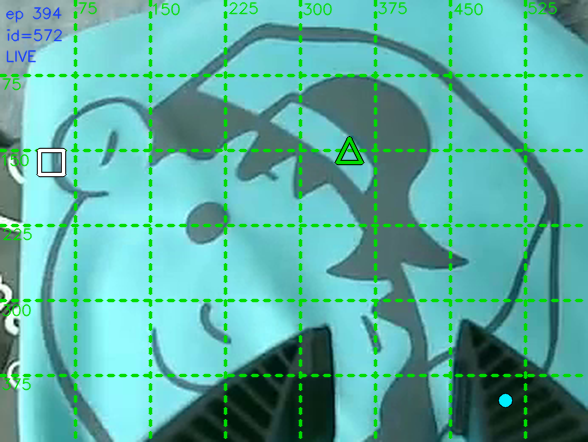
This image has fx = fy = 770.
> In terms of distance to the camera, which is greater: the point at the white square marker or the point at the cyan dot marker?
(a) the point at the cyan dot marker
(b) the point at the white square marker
(b)
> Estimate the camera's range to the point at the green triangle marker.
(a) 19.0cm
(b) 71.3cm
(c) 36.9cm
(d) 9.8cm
(a)
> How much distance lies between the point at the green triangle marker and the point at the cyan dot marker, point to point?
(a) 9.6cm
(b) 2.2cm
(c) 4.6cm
(a)
